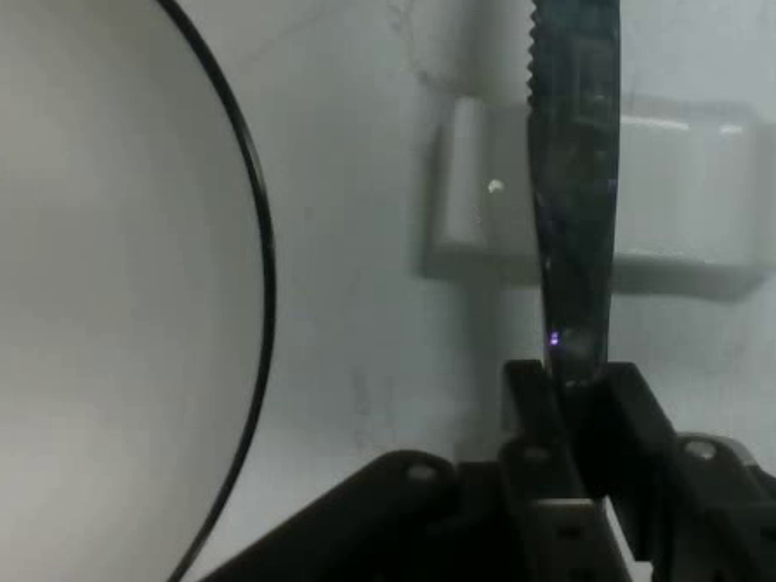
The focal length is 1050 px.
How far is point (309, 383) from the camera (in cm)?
22.4
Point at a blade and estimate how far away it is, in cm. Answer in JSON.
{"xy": [575, 51], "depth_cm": 17.3}
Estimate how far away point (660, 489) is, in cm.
13.6
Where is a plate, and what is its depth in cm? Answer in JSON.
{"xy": [61, 282], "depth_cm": 22.3}
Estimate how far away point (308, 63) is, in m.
0.230
